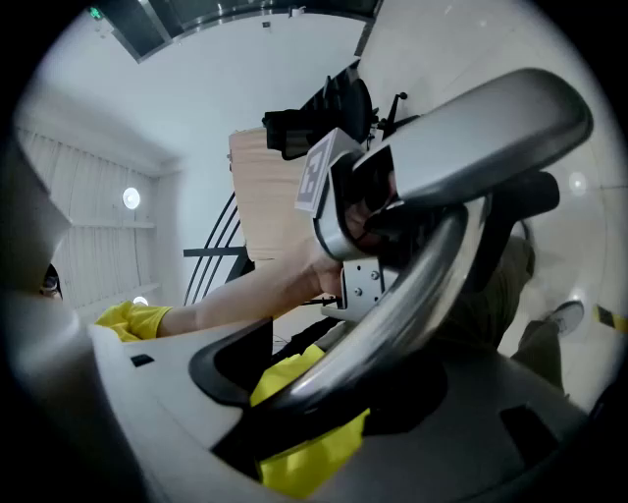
range to the surface at column 244, row 160:
1.43 m
the surface at column 235, row 241 camera range:
2.17 m
camera depth of the surface at column 274, row 153:
1.44 m
the surface at column 259, row 197 depth from viewpoint:
1.72 m
the surface at column 252, row 163/the surface at column 250, row 210 farther from lens:
the surface at column 250, row 210
